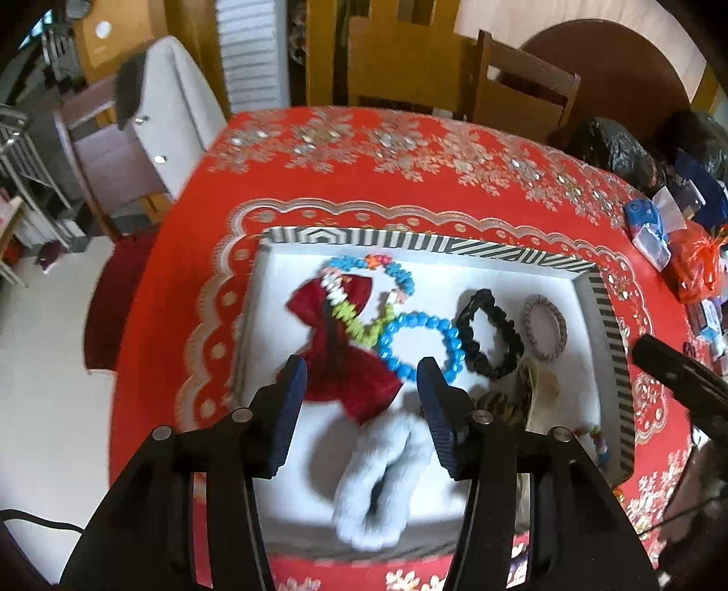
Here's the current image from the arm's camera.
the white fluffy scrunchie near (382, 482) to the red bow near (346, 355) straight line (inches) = 3
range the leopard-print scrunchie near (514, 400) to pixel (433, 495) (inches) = 3
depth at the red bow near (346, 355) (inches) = 7
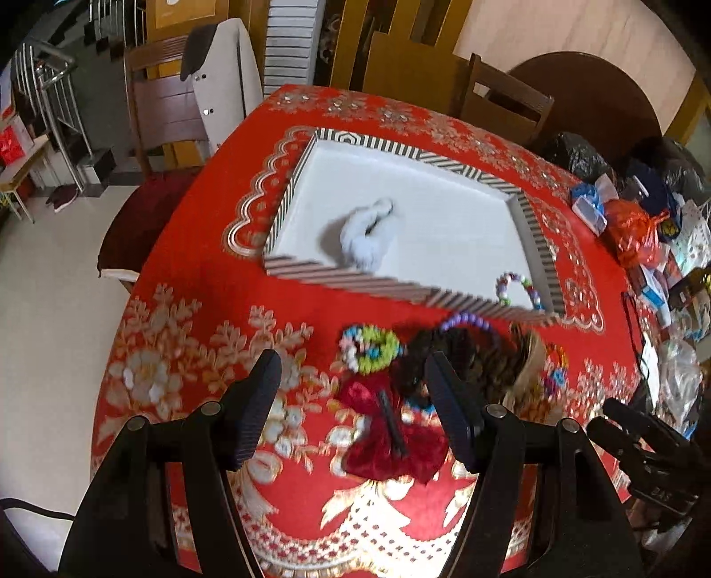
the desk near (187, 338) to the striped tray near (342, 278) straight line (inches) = 6
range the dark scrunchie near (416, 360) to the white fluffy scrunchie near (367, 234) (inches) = 4
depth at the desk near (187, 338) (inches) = 8
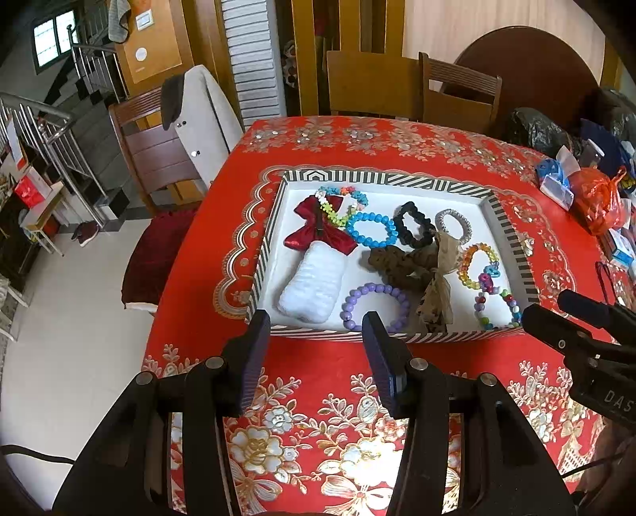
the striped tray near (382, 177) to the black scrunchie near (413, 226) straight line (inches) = 3
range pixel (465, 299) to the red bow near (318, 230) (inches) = 8
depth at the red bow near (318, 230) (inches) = 11
